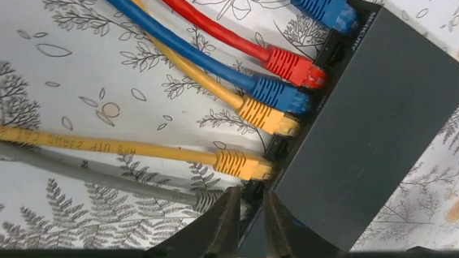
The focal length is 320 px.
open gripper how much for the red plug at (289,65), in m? 0.013
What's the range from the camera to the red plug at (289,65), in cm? 14.8
